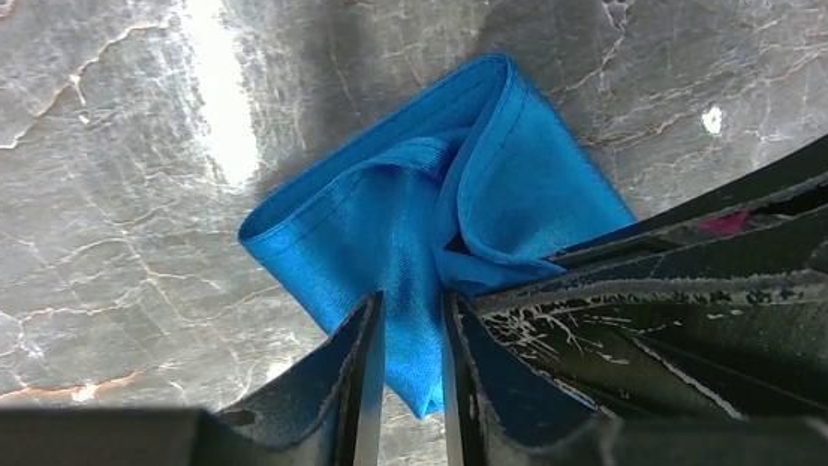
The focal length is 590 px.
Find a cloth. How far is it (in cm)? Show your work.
Pixel: (472, 183)
Edges: (325, 330), (553, 111)
Apparent span = √((553 − 325)² + (330 − 111)²) = 316 px
Actual span ≈ 7.9 cm
Distance = focal length × actual span ÷ apparent span = 590 × 7.9 ÷ 316 = 14.8 cm
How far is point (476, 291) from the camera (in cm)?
13.4
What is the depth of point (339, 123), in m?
0.147
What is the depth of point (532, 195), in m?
0.144
